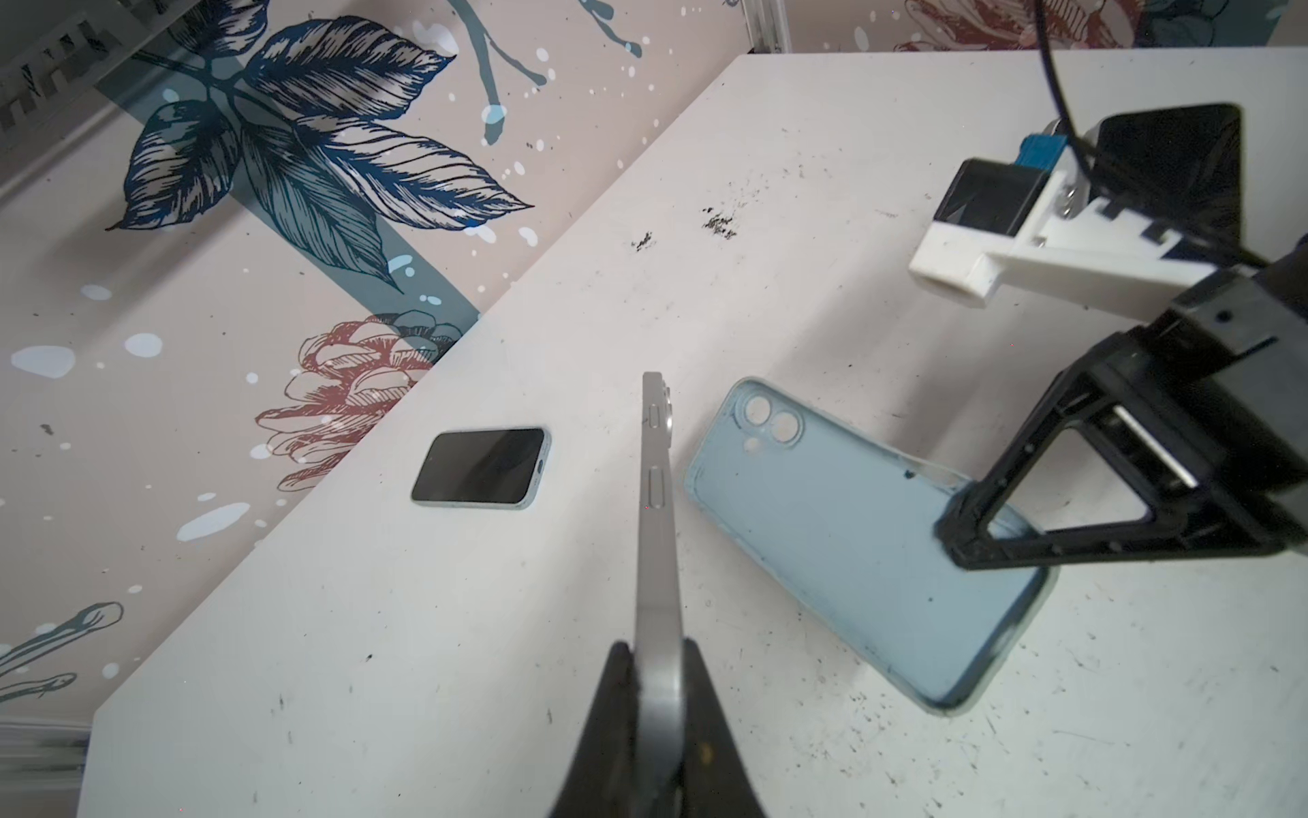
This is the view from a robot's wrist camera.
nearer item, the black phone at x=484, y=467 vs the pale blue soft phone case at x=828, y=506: pale blue soft phone case
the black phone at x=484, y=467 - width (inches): 2.9
